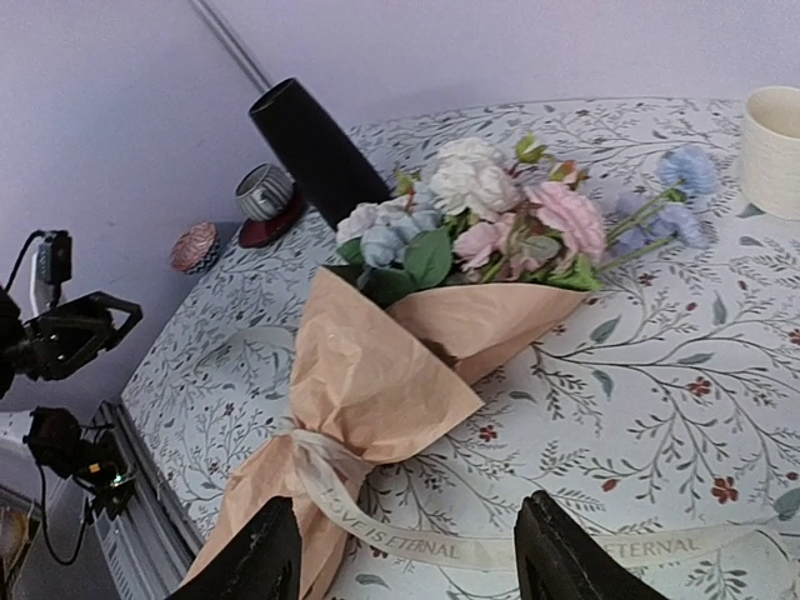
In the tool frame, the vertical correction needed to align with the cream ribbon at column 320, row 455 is 12.7 centimetres down.
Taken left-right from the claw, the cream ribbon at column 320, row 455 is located 5.7 centimetres to the left.
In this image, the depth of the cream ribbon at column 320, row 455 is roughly 27.4 centimetres.
